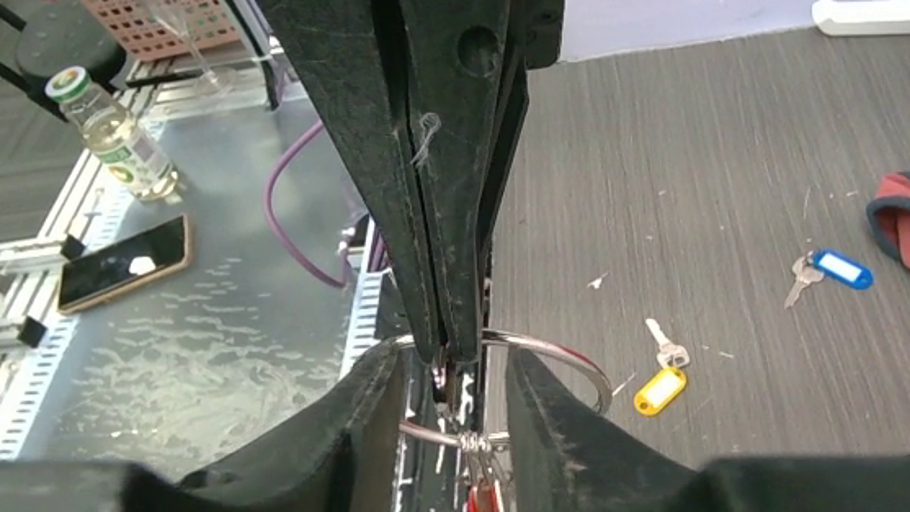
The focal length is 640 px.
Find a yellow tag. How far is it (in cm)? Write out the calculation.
Position in the image: (669, 383)
Edge pixels: (640, 411), (680, 371)
Span in pixels = √((680 − 640)² + (411 − 371)²) = 57 px
True span ≈ 4.6 cm
Depth = focal length × true span ÷ span in pixels = 640 × 4.6 ÷ 57 = 51.6 cm
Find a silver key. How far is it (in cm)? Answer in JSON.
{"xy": [806, 275], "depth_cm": 54.3}
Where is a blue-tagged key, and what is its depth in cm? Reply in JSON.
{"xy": [838, 267], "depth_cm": 53.6}
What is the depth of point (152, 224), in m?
0.777
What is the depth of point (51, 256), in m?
0.753
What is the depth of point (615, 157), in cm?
66.9
